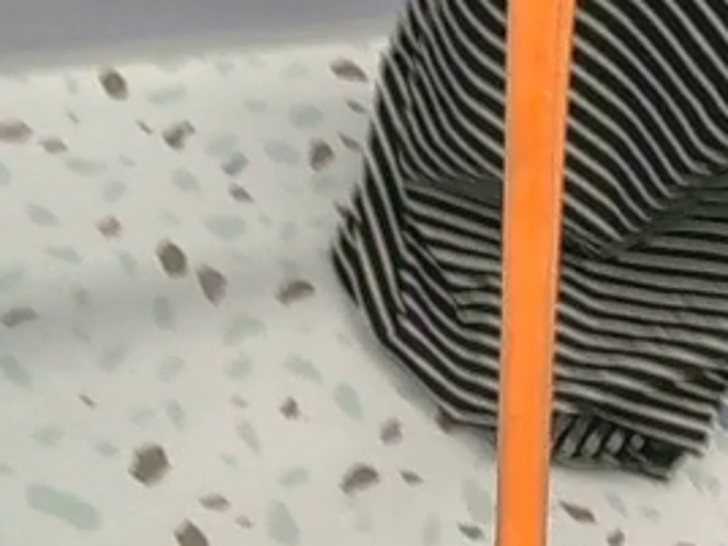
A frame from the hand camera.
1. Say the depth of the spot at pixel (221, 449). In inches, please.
I'd estimate 19.3 inches.
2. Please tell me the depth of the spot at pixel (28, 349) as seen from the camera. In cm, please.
That's 50.9 centimetres.
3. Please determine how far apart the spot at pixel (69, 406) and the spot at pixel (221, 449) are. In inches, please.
Close to 2.7 inches.
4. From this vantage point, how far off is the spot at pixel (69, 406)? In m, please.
Looks like 0.495 metres.
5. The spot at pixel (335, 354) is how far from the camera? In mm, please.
It's roughly 527 millimetres from the lens.
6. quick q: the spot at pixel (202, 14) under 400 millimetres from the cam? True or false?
False.
